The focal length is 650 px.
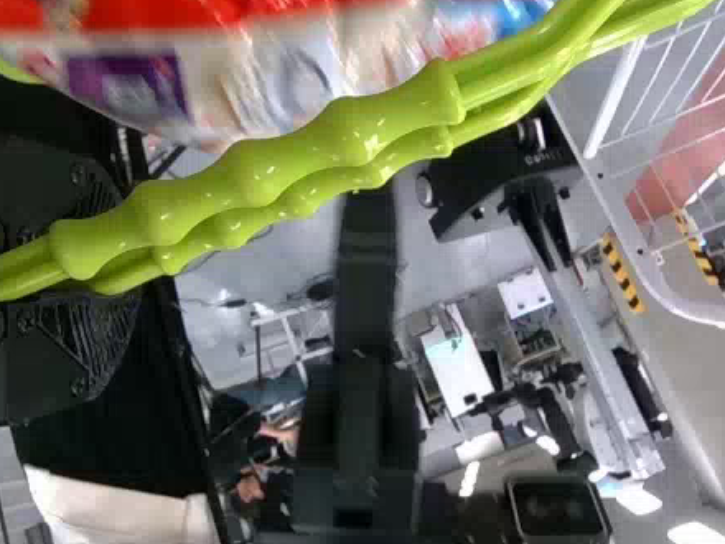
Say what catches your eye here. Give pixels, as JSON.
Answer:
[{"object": "green handles", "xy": [409, 121]}]

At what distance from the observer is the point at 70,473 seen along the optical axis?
3.345 ft

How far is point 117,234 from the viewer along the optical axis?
0.139 m

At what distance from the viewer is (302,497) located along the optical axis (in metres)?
0.245

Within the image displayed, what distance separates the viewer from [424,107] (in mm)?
135

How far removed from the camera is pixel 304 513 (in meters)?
0.246

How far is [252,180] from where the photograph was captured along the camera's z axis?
0.432 feet

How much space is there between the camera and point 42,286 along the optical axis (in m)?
0.147
